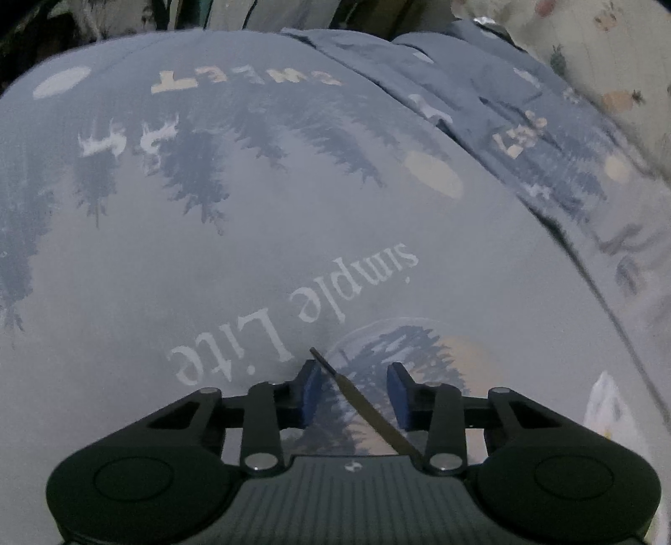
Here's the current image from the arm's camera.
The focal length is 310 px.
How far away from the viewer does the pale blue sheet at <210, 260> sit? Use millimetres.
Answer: It's about 163 mm away.
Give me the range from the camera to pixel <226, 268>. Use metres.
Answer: Looks like 0.165 m.
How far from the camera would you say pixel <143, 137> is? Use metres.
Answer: Approximately 0.193 m.
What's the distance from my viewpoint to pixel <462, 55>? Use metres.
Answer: Approximately 0.685 m.
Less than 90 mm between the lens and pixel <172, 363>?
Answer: nope
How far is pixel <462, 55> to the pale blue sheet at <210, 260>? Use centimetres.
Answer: I get 95.8 cm.
